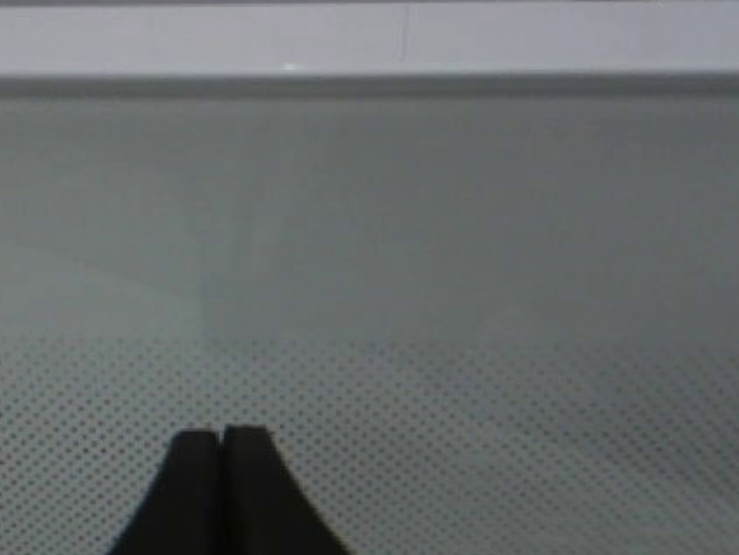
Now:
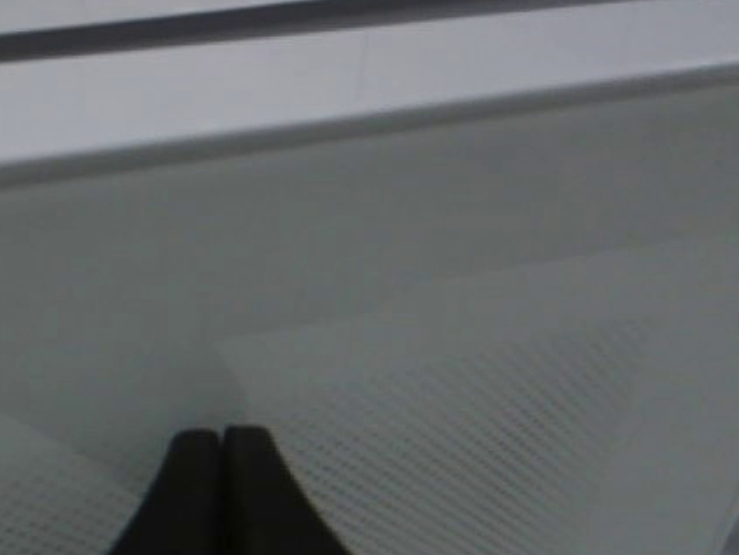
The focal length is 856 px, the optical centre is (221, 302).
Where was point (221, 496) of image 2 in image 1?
on the gripper
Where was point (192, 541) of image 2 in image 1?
on the gripper
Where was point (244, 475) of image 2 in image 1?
on the gripper
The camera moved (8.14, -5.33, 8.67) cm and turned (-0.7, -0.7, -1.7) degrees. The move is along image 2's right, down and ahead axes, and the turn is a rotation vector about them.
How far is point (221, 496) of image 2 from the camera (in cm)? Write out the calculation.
Match in image 1: it moves with the camera, so can't triangulate
Depth ≈ 10.0 cm
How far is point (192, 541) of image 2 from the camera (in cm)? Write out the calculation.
Match in image 1: it moves with the camera, so can't triangulate
Depth ≈ 8.8 cm
